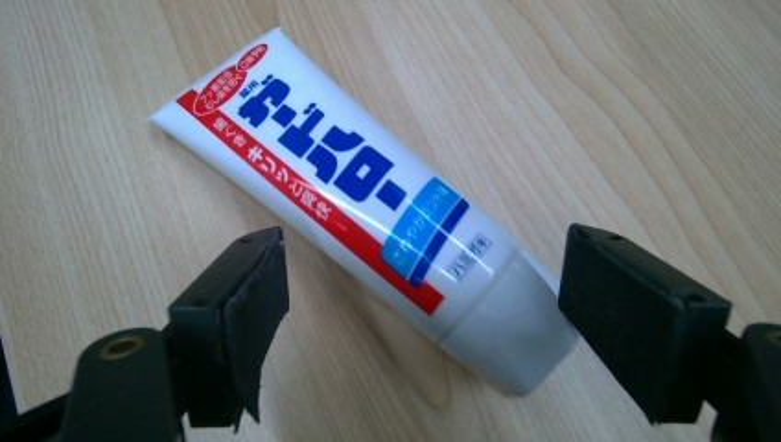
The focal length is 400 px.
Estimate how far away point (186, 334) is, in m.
0.062
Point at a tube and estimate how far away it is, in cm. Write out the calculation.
Location: (360, 194)
Edges: (337, 262), (418, 159)
Size in pixels = √((418 - 337)² + (262 - 159)²) = 131 px
Physical size ≈ 3.9 cm
Depth = focal length · physical size / size in pixels = 400 · 3.9 / 131 = 11.9 cm
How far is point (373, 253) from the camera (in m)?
0.113
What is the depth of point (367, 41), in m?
0.170
